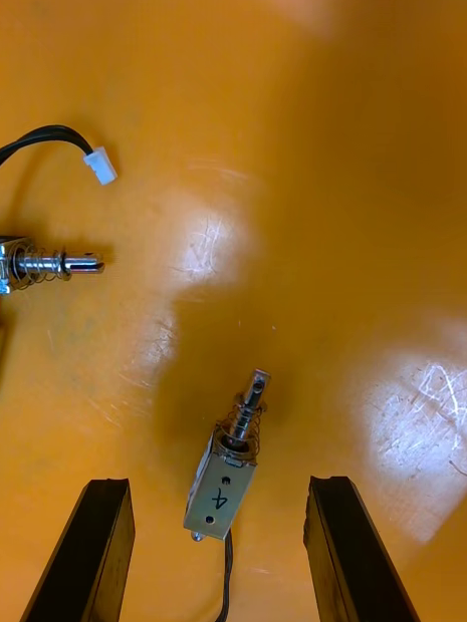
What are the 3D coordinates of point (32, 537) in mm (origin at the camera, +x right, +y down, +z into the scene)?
(-75, 84, 145)

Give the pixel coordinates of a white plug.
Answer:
[99,166]

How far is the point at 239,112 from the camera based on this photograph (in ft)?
0.319

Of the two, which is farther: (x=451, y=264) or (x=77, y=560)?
(x=451, y=264)

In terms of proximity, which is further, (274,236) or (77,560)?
(274,236)

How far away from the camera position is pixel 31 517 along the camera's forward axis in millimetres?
142

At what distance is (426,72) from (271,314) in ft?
0.229

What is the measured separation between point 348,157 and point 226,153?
0.101 ft

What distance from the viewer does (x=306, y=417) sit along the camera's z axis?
12.2cm

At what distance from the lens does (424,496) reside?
0.128 meters

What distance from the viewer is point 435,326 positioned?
0.363 ft

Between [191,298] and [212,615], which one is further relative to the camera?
[212,615]

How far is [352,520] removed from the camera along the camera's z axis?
92 mm

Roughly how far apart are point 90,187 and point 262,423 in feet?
0.280

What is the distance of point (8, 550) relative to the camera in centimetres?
14.8

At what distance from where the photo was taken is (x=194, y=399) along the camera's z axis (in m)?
0.122

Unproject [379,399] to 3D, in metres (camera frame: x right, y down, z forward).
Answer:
(0.043, 0.026, 0.118)

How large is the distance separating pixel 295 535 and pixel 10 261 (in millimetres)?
125
